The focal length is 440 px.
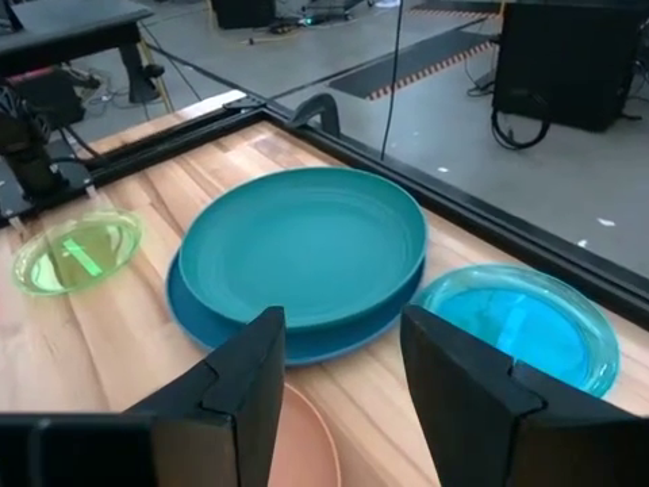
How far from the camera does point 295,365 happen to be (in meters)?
0.374

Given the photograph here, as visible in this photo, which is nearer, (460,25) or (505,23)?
(505,23)

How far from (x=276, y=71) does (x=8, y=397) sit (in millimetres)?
3355

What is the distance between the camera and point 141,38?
1.004 metres

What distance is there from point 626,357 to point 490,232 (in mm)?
163

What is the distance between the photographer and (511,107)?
227.4 centimetres

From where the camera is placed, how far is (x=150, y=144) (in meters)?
0.716

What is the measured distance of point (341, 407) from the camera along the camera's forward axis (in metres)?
0.342

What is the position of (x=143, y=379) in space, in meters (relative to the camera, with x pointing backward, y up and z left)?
(-0.377, -0.119, 0.159)

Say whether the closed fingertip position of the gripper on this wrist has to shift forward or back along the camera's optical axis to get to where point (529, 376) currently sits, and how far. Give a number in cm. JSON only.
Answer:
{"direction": "back", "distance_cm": 3.8}

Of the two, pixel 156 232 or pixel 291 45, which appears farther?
pixel 291 45

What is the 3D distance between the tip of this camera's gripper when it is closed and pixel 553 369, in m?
0.304

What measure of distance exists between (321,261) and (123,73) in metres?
3.764

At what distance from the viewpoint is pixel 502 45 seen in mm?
2180

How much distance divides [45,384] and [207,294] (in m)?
0.164

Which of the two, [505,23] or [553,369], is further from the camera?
[505,23]

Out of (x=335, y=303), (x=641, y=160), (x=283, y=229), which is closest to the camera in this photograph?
(x=335, y=303)

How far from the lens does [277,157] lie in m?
0.658

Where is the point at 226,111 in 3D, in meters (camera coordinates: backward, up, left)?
(-0.782, 0.236, 0.177)

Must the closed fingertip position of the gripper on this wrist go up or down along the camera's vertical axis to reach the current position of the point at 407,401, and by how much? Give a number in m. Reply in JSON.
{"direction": "down", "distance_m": 0.103}

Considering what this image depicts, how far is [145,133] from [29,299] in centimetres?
38.3

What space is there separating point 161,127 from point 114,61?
3631mm

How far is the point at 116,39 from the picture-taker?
0.967 m

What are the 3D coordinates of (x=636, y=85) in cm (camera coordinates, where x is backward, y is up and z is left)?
(-235.8, 82.6, -163.2)

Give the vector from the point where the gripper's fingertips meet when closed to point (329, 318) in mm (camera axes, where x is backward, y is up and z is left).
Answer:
(-257, -43, 3)

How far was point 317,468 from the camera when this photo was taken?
0.308m

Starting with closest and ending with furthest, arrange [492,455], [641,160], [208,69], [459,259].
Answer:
[492,455], [459,259], [641,160], [208,69]
